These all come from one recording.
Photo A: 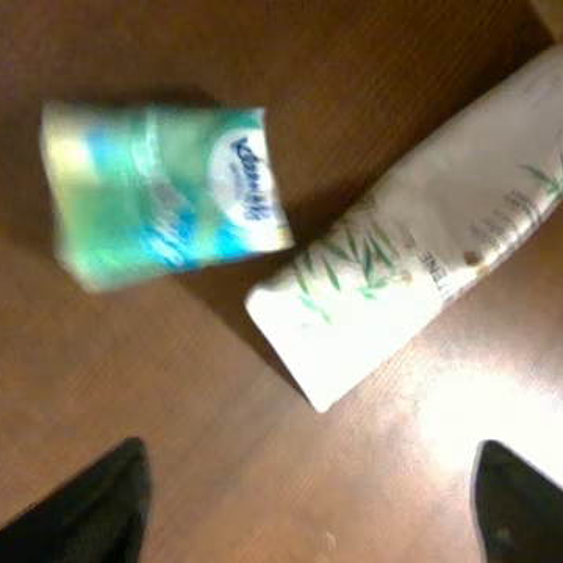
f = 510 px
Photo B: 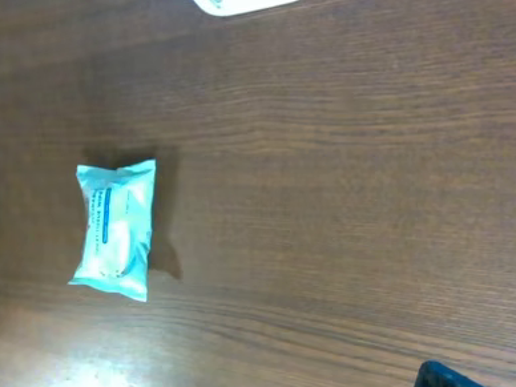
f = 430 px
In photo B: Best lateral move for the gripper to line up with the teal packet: left.
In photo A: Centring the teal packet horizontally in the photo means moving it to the right.
